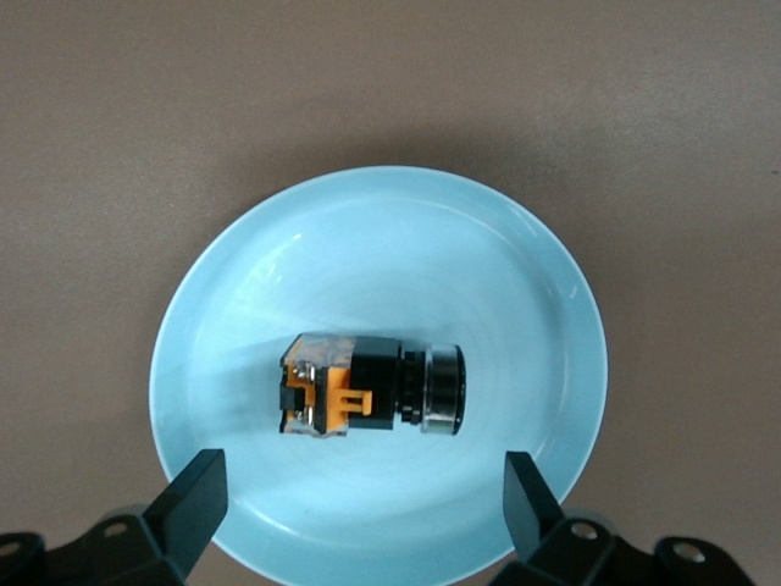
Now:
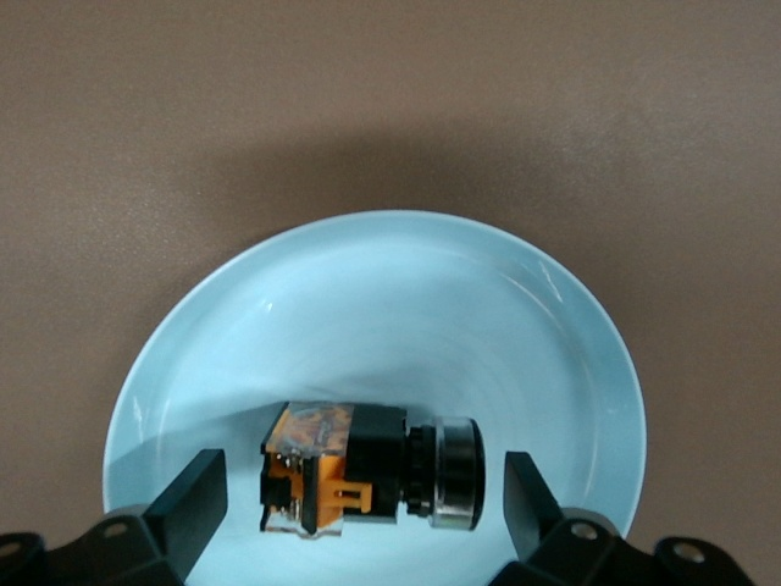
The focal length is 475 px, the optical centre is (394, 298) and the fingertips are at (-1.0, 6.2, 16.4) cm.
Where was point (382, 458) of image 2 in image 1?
[380, 371]
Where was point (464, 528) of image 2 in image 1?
[448, 432]
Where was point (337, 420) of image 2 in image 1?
[342, 346]
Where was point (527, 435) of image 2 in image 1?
[506, 365]
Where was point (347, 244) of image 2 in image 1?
[350, 198]
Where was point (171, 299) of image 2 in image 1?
[201, 246]
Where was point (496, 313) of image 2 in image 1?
[479, 259]
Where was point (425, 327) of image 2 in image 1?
[418, 272]
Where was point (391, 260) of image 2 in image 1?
[389, 212]
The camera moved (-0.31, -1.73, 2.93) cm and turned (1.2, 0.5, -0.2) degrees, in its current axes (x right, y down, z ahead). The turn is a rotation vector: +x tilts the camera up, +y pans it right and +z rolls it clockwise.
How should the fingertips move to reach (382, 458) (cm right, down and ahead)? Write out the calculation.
Same point in image 1: (380, 371)
Lens distortion: small
With the camera's turn undone = (380, 371) rotated by (-1.2, -0.5, 0.2) degrees = (376, 381)
Shift in y = 381 - 458 = -77 px
Pixels from centre = 381 - 298 = 83 px
Depth = (focal length * move down - pixels from centre * move ahead) / shift = (475 * (-1.73) - 83 * 2.93) / (-77) = (-821.75 - 243.19) / (-77) = -1064.94 / (-77) = 13.8 cm
Right of the camera = (x - centre x) * depth / focal length = (382 - 394) * 13.8 / 475 = -0.3 cm
Down from the camera = (y - centre y) * depth / focal length = (458 - 298) * 13.8 / 475 = 4.6 cm
Offset = (right, down, depth) - fingertips = (-0.3, 4.6, 13.8) - (-1.0, 6.2, 16.4) = (0.7, -1.6, -2.6) cm
Between the fingers? maybe
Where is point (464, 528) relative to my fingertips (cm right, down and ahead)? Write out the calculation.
Same point in image 1: (448, 432)
Lens distortion: small
With the camera's turn undone = (448, 432) rotated by (-1.2, -0.5, 0.2) degrees = (444, 443)
Shift in y = 443 - 528 = -85 px
Pixels from centre = 443 - 298 = 145 px
Depth = (focal length * move down - pixels from centre * move ahead) / shift = (475 * (-1.73) - 145 * 2.93) / (-85) = (-821.75 - 424.85) / (-85) = -1246.6 / (-85) = 14.7 cm
Right of the camera = (x - centre x) * depth / focal length = (464 - 394) * 14.7 / 475 = 2.2 cm
Down from the camera = (y - centre y) * depth / focal length = (528 - 298) * 14.7 / 475 = 7.1 cm
Offset = (right, down, depth) - fingertips = (2.2, 7.1, 14.7) - (-1.0, 6.2, 16.4) = (3.2, 0.9, -1.7) cm
Between the fingers? maybe
